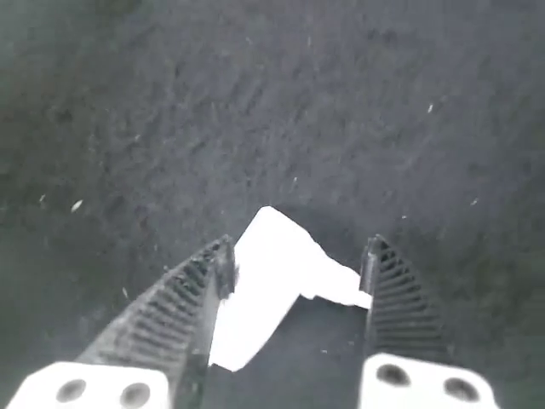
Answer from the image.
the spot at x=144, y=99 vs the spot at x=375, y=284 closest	the spot at x=375, y=284
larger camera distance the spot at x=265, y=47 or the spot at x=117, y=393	the spot at x=265, y=47
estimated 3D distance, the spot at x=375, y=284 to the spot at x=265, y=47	8.8cm
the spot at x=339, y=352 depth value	15.0cm
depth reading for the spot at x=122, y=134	14.3cm
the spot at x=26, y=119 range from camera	14.4cm
